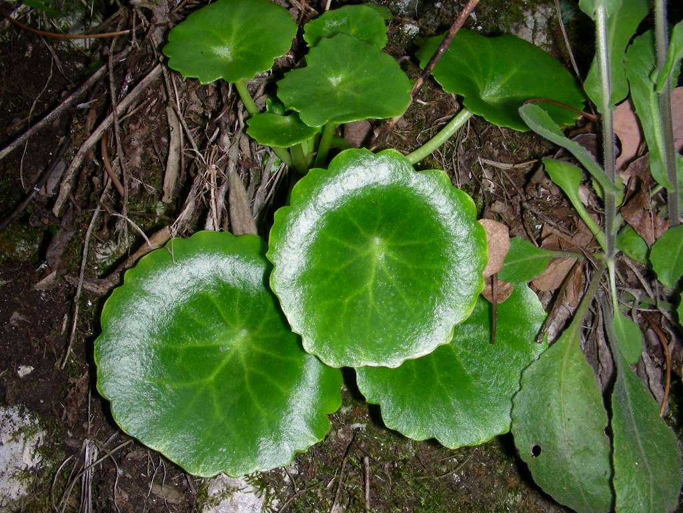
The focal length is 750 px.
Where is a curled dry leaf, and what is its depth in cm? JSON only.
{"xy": [495, 246], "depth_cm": 17.6}
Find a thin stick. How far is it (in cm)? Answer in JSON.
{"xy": [83, 273], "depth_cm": 18.8}
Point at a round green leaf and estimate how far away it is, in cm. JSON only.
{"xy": [211, 361], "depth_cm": 17.4}
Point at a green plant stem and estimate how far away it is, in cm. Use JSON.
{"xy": [607, 131], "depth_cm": 17.1}
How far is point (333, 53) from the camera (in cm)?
16.4
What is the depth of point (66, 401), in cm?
19.2
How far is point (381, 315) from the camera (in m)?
0.163
